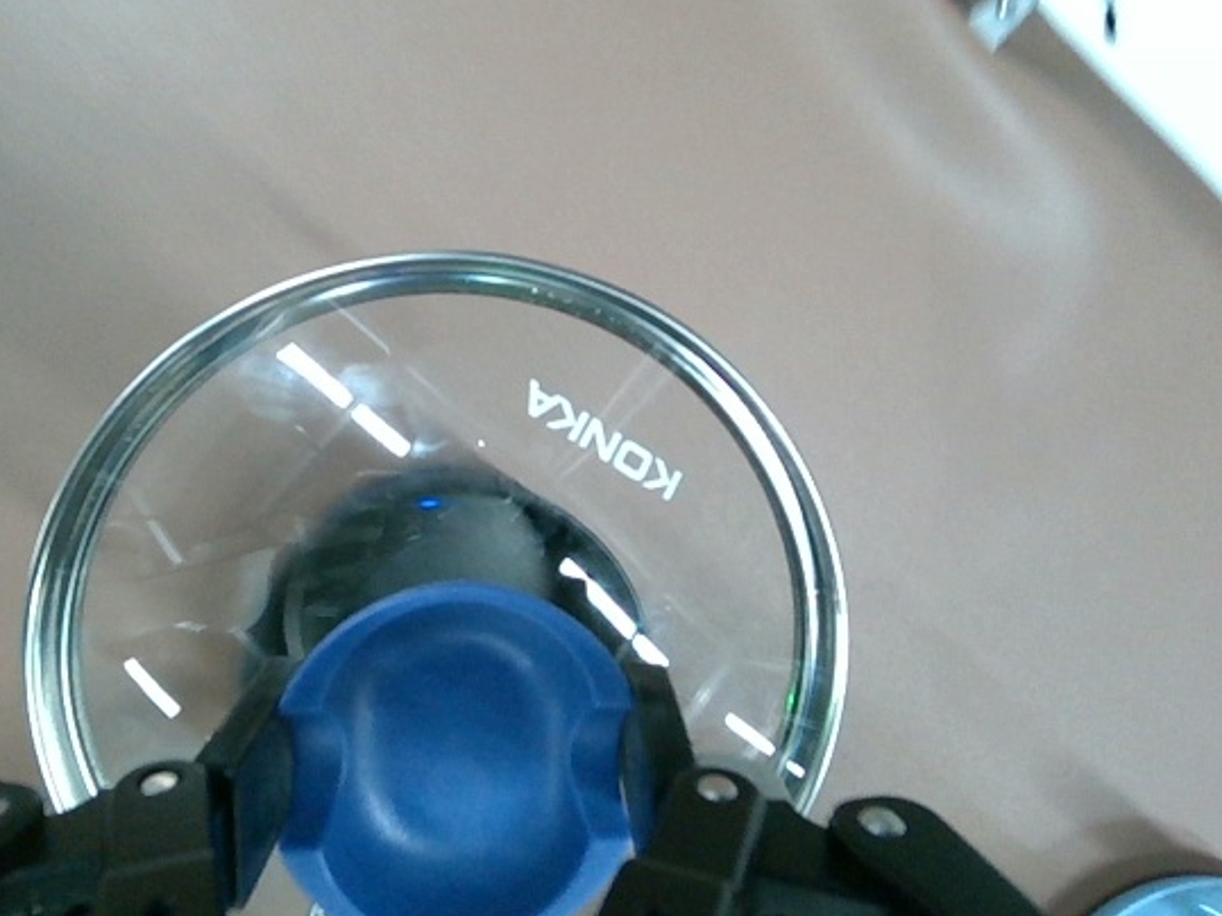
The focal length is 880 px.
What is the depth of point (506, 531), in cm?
23.3
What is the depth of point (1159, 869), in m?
0.511
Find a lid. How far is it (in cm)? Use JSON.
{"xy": [393, 425], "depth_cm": 25.6}
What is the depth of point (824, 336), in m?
0.455
